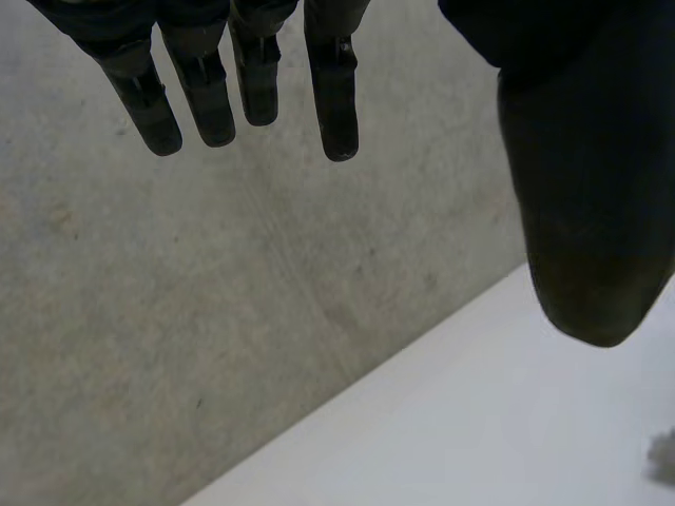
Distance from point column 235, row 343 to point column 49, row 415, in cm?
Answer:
23.7 cm
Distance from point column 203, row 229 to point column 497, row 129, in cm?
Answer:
62.5 cm
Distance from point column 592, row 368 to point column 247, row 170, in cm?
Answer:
51.6 cm
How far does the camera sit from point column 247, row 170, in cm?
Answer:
64.2 cm
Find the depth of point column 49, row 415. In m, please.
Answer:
0.502 m
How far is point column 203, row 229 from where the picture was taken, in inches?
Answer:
23.8 in
